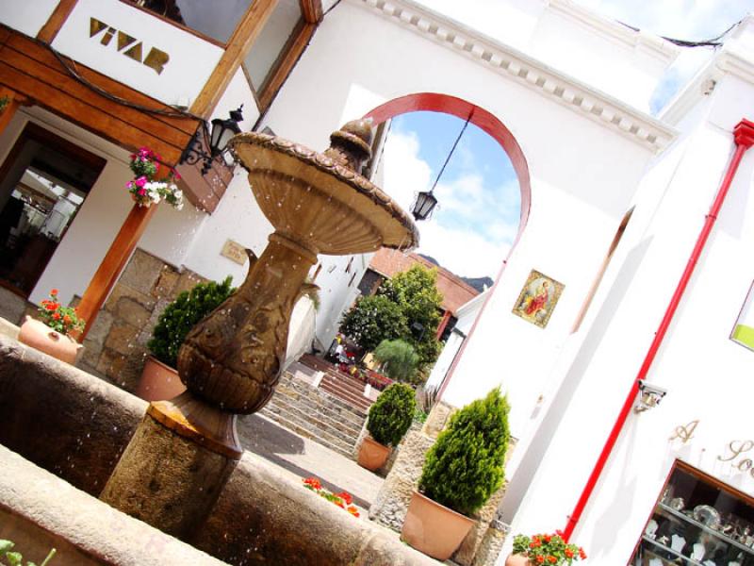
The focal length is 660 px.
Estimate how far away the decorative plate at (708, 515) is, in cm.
719.1
